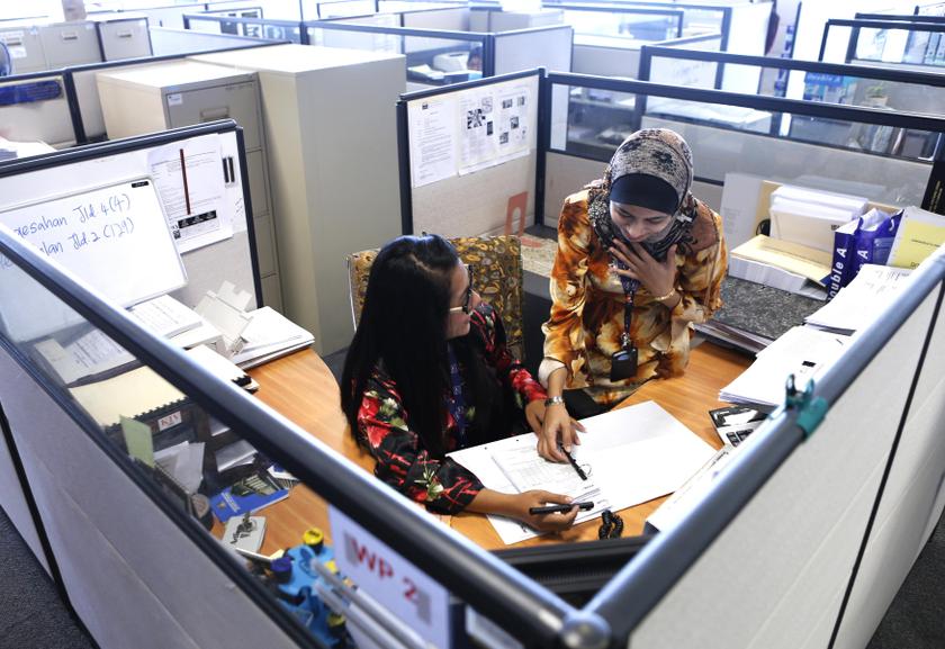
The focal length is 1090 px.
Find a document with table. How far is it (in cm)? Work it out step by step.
Position in the image: (603, 458)
Endpoints: (482, 480), (711, 447)
Span in the image = √((711 − 482)² + (480 − 447)²) = 231 px
Physical span ≈ 43.4 cm
Depth = focal length × physical span ÷ span in the image = 1090 × 43.4 ÷ 231 = 204.8 cm
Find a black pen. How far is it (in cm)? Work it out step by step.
Position in the image: (560, 507)
Endpoints: (529, 512), (593, 504)
Span in the image = √((593 − 529)² + (512 − 504)²) = 64 px
Physical span ≈ 11.4 cm
Depth = focal length × physical span ÷ span in the image = 1090 × 11.4 ÷ 64 = 194.2 cm
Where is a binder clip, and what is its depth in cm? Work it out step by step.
Position in the image: (804, 405)
Endpoints: (789, 375), (816, 429)
Span in the image = √((816 − 789)² + (429 − 375)²) = 60 px
Physical span ≈ 7.3 cm
Depth = focal length × physical span ÷ span in the image = 1090 × 7.3 ÷ 60 = 132.6 cm
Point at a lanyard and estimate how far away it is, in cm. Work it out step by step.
Position in the image: (457, 398)
Endpoints: (449, 343), (462, 448)
Span in the image = √((462 − 449)² + (448 − 343)²) = 106 px
Physical span ≈ 21.2 cm
Depth = focal length × physical span ÷ span in the image = 1090 × 21.2 ÷ 106 = 218.0 cm
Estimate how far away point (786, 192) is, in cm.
262.0
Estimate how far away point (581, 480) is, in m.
1.982
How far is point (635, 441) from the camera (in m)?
2.082
